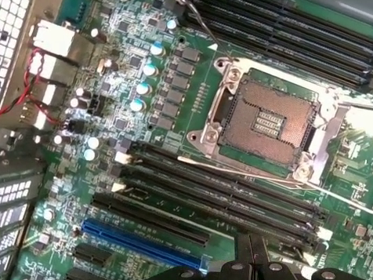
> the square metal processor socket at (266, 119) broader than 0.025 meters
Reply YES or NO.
YES
